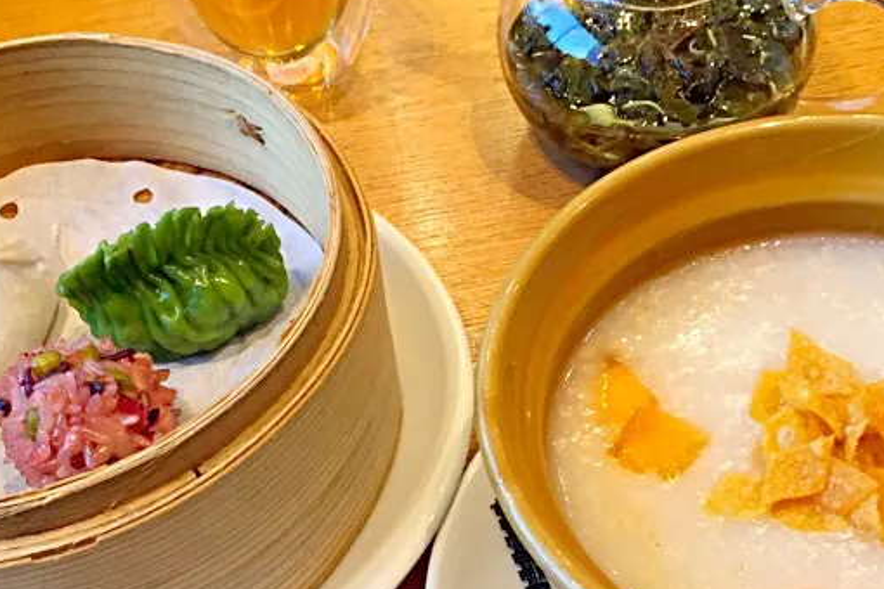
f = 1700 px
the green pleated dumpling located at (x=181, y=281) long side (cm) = 5.3
